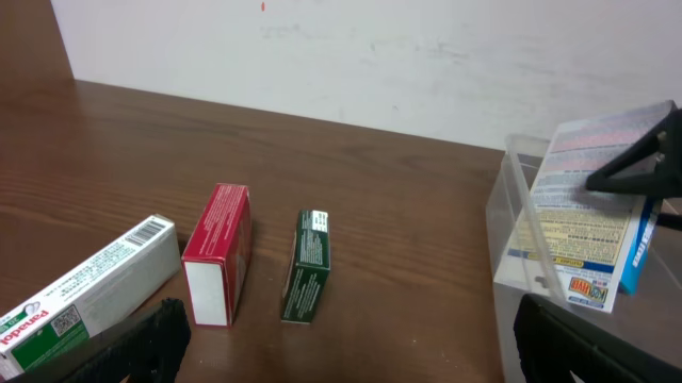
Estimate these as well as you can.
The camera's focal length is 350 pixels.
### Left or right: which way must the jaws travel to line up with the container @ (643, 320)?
Right

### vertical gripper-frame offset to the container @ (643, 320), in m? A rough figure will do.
Down by 0.18 meters

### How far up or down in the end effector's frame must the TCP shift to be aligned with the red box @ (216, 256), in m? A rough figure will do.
Down by 0.06 meters

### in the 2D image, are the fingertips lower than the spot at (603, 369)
No

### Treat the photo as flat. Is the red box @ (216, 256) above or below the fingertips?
Above

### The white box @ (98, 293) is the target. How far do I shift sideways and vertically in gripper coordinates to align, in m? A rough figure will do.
Left by 0.16 meters, down by 0.08 meters

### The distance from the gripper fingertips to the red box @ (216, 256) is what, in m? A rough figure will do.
Roughly 0.15 meters

